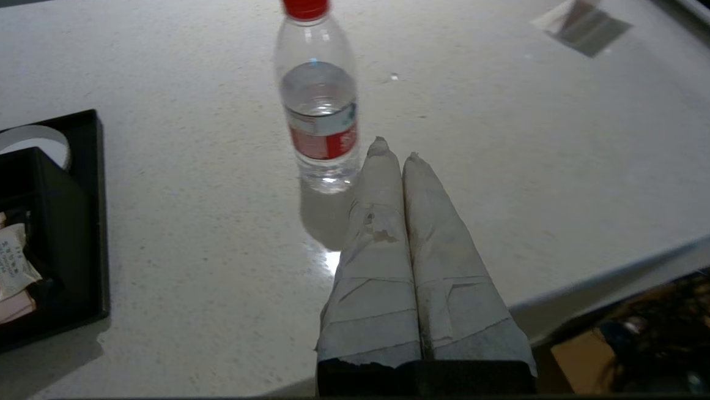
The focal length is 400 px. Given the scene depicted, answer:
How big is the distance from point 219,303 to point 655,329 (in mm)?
1001

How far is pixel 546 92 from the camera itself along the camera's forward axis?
47.5cm

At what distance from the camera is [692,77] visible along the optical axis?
485mm

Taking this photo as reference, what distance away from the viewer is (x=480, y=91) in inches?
18.74

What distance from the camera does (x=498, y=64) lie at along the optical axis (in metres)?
0.500

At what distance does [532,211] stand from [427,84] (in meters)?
0.198

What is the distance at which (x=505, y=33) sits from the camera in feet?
1.743

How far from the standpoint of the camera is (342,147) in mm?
343

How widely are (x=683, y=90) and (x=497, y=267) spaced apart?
35.8 centimetres

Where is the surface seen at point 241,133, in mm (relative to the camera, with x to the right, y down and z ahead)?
(-127, -75, 446)

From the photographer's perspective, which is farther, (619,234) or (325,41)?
(619,234)

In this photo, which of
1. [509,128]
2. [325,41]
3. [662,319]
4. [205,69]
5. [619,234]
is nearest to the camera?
[325,41]

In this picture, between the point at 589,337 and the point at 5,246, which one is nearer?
the point at 5,246

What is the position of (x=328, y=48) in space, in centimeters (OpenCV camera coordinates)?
(-1.8, -10.5, 27.5)

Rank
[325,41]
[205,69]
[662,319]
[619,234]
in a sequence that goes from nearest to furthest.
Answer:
[325,41] → [619,234] → [205,69] → [662,319]

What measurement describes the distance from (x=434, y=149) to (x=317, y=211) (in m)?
0.147

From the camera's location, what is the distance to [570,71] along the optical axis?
0.492 metres

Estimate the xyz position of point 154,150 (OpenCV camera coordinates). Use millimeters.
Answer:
(-219, -54, 436)

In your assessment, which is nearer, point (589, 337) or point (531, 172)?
point (531, 172)

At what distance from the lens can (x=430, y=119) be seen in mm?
454

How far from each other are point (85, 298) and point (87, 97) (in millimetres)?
274

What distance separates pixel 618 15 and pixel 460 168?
37.4 centimetres

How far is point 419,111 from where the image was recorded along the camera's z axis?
46.0 cm
